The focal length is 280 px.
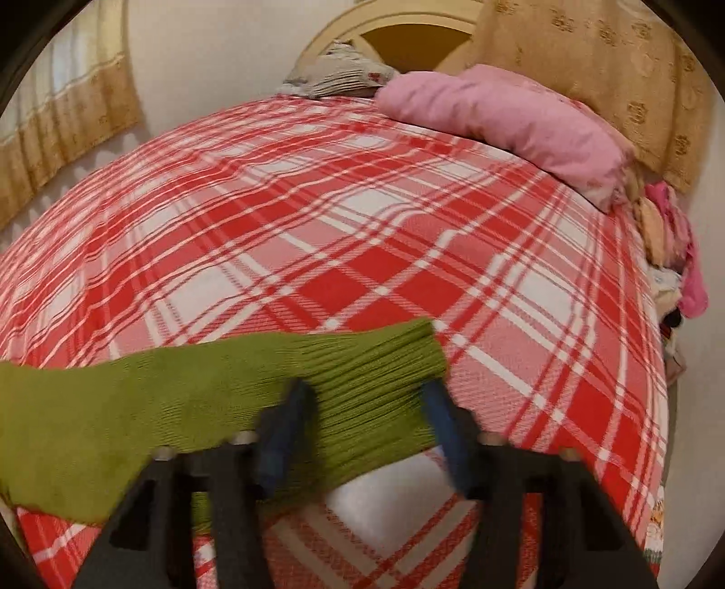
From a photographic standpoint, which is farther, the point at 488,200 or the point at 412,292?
the point at 488,200

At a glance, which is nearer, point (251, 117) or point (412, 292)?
point (412, 292)

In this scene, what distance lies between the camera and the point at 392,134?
1.370 feet

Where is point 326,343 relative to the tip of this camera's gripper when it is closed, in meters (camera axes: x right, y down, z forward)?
(-0.020, -0.021, 0.007)

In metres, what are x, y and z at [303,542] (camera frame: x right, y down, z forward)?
(-0.025, 0.094, 0.084)

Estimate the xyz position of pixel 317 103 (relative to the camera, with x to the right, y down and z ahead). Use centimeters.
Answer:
(-14.6, -63.7, 66.5)

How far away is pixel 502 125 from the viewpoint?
1.171ft

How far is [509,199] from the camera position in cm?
27.6

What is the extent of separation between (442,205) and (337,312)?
0.166 meters

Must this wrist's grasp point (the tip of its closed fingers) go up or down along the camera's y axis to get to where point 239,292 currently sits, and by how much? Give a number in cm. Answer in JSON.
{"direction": "up", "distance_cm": 5.0}

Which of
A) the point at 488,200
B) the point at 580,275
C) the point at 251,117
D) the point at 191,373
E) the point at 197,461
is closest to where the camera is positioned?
the point at 197,461

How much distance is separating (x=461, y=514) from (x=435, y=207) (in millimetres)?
245

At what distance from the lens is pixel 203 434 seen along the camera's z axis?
10.5 centimetres

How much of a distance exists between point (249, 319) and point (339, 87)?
3.090 ft

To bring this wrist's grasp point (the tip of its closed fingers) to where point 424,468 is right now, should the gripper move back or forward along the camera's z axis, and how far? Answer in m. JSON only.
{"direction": "back", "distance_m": 0.023}

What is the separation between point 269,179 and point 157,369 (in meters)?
0.254

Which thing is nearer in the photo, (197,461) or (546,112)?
(197,461)

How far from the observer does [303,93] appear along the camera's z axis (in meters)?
0.743

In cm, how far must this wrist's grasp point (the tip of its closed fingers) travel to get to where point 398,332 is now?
3.1

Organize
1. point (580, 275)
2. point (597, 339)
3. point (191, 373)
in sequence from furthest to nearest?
point (580, 275) > point (597, 339) > point (191, 373)

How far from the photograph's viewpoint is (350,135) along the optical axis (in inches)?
16.25

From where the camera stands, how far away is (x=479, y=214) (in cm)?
24.4

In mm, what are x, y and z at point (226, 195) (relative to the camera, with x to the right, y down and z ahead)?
(-159, -134, 270)

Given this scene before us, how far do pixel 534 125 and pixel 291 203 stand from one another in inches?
16.46

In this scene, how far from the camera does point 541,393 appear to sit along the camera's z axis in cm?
12.8

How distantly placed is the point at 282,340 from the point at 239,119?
33.39 inches

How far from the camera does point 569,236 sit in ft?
0.776
